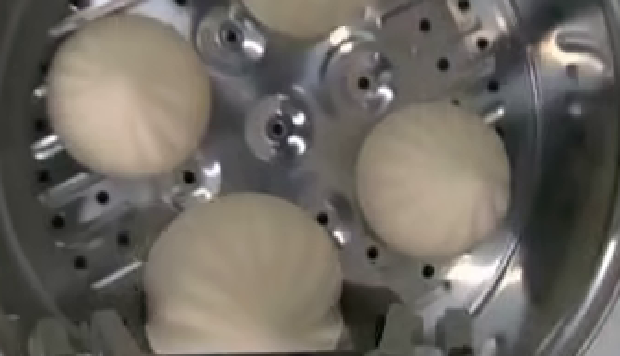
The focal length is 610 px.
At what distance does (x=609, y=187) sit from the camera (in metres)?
0.278

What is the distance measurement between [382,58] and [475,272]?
11.8 centimetres

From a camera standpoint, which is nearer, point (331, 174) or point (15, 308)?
point (15, 308)

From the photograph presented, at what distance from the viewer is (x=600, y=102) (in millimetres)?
285

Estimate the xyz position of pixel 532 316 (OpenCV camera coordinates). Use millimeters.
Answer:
(97, 61, 284)

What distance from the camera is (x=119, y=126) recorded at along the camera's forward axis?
250mm

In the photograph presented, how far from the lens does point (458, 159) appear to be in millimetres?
288

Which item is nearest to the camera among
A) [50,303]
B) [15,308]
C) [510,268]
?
[15,308]

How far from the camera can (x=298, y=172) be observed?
0.313m

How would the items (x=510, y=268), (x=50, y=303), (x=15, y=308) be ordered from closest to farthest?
1. (x=15, y=308)
2. (x=50, y=303)
3. (x=510, y=268)

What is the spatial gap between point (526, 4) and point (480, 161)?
0.275ft

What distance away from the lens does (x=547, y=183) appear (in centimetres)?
30.5

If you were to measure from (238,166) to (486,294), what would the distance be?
0.137 metres

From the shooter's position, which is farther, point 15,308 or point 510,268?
point 510,268

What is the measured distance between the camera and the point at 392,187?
29.0cm

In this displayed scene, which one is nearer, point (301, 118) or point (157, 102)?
point (157, 102)

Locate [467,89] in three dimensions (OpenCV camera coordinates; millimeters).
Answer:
(80, -46, 325)

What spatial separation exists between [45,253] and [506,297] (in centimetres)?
22.1

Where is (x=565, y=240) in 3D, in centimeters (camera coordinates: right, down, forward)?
(11.2, 2.8, 28.8)

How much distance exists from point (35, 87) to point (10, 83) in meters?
0.013

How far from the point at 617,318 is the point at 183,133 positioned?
0.411 meters

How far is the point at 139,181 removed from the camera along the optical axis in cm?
29.5

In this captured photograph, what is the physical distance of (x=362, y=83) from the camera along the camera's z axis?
1.038 ft
